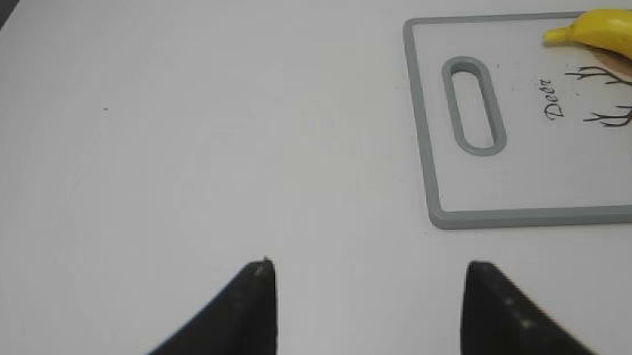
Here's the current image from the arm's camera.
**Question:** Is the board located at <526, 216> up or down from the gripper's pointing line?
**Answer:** Shift down.

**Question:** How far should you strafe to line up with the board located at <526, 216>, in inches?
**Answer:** 4.4in to the right or so.

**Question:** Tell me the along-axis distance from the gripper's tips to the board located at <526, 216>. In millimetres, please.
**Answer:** Estimated 248mm.

